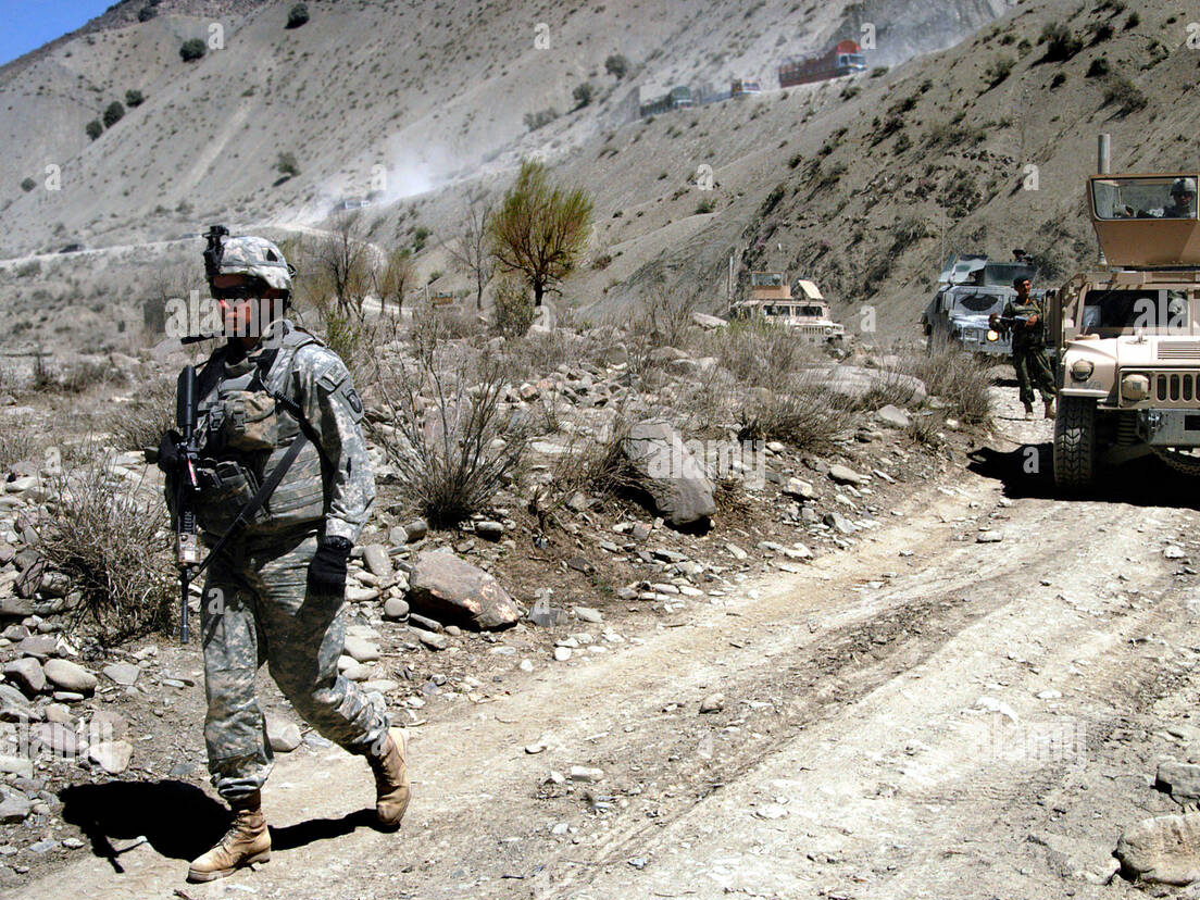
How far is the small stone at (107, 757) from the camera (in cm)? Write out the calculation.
Opposite edges: (87, 750), (133, 750)
True span ≈ 16.2 cm
Span in pixels = 133 − 87 = 46 px
Focal length ≈ 1080 px
Distance from the camera = focal length × true span ÷ span in pixels = 1080 × 16.2 ÷ 46 = 380.3 cm
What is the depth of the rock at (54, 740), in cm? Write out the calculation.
Opposite edges: (29, 732), (79, 744)
True span ≈ 18.4 cm
Span in pixels = √((79 − 29)² + (744 − 732)²) = 51 px
Distance from the camera = focal length × true span ÷ span in pixels = 1080 × 18.4 ÷ 51 = 389.6 cm
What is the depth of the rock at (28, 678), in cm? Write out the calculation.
Opposite edges: (4, 675), (45, 676)
True span ≈ 15.5 cm
Span in pixels = √((45 − 4)² + (676 − 675)²) = 41 px
Distance from the camera = focal length × true span ÷ span in pixels = 1080 × 15.5 ÷ 41 = 408.3 cm
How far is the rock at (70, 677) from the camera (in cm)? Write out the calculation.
Opposite edges: (43, 670), (97, 682)
True span ≈ 21.6 cm
Span in pixels = √((97 − 43)² + (682 − 670)²) = 55 px
Distance from the camera = focal length × true span ÷ span in pixels = 1080 × 21.6 ÷ 55 = 424.1 cm
